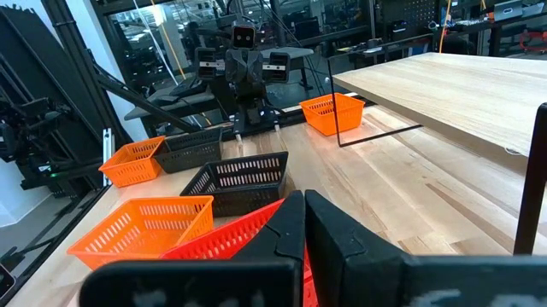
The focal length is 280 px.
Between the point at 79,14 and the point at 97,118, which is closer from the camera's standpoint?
the point at 97,118

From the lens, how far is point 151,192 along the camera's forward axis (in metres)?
0.586

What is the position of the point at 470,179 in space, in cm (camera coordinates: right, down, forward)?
(27.9, 3.5, 39.9)

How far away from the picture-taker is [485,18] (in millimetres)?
2298

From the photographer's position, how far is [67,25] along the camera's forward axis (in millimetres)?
609

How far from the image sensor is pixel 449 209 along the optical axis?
1.157 feet

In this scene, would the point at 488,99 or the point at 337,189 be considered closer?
the point at 488,99

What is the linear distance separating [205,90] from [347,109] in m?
0.802

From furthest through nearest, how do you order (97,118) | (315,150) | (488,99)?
(97,118) → (315,150) → (488,99)

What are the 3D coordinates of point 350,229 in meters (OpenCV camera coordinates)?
(0.019, 0.019, 0.072)

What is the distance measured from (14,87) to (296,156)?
7.338 feet

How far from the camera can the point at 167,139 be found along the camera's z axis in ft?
2.574

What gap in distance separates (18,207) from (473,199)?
323.5 centimetres

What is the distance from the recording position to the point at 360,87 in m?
0.405

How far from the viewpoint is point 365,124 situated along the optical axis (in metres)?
0.683

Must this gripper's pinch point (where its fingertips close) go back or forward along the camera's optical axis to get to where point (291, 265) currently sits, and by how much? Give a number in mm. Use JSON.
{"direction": "back", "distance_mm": 74}

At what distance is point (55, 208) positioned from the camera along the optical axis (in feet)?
8.119

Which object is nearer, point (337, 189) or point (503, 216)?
point (503, 216)

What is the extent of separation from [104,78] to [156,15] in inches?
113.51

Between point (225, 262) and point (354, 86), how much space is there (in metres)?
0.424

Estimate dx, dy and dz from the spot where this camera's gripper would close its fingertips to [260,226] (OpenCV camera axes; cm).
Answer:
(-3.1, 6.4, 21.1)

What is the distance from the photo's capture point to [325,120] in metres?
0.654

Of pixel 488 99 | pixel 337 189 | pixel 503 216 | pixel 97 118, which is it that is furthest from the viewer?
pixel 97 118

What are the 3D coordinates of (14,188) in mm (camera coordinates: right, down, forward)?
(-2261, 284, 2369)

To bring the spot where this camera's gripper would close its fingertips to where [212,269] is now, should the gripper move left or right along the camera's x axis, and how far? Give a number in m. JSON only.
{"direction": "left", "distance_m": 0.019}

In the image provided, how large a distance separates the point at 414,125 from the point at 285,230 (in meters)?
0.621

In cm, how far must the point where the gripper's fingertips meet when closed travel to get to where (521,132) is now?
18.2
